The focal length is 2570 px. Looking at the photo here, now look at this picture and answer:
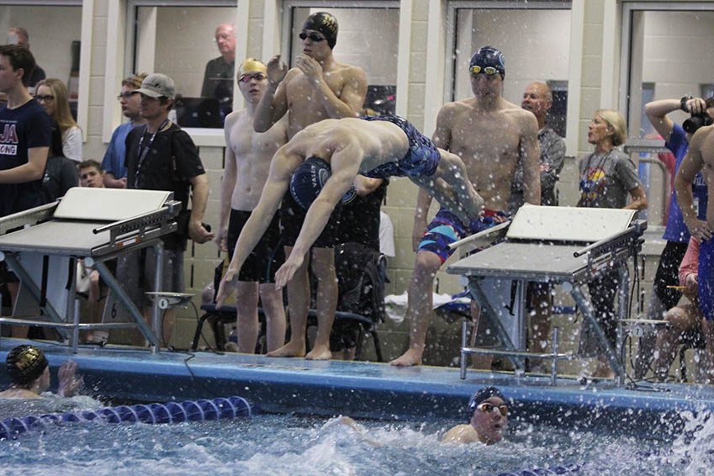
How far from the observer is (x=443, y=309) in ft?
56.0

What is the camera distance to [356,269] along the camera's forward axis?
647 inches

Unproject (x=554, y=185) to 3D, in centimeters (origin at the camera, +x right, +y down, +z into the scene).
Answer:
(128, -34, 1669)

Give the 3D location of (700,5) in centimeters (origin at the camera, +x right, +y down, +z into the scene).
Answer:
(243, -164, 1818)

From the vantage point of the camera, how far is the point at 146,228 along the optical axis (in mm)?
14923

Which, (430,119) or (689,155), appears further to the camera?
(430,119)

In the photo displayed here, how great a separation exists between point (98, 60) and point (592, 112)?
4.39 metres

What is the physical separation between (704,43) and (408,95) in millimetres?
2232

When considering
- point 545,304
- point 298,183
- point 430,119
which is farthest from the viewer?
point 430,119

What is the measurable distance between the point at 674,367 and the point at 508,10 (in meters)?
3.19

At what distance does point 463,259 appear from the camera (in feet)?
43.9

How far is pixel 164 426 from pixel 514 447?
1.67m

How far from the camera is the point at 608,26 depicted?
59.8 ft

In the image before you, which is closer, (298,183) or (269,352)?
(298,183)

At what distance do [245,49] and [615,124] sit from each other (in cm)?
438

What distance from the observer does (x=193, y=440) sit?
11.5m

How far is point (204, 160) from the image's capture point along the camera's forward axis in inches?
777

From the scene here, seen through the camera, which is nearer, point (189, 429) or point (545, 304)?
point (189, 429)

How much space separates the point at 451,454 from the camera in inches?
444

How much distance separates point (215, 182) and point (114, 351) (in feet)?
16.3

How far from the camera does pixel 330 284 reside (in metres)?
14.6

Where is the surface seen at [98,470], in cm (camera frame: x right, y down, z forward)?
(-102, 92, 1015)

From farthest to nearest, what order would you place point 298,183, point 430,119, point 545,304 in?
point 430,119 > point 545,304 > point 298,183
